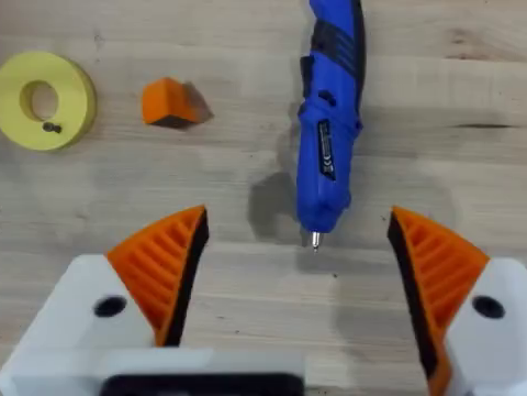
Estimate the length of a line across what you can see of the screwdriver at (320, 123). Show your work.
True size ≈ 5.4 cm
Edge pixels: (298, 122), (361, 125)
Size in pixels = √((361 − 298)² + (125 − 122)²) = 63 px
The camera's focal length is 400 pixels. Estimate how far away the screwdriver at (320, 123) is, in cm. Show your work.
Depth = focal length × true size / size in pixels = 400 × 5.4 / 63 = 34.3 cm
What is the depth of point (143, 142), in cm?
38.0
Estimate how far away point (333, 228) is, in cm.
35.1
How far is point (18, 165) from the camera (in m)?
0.385
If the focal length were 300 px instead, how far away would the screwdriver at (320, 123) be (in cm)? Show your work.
Depth = focal length × true size / size in pixels = 300 × 5.4 / 63 = 25.7 cm
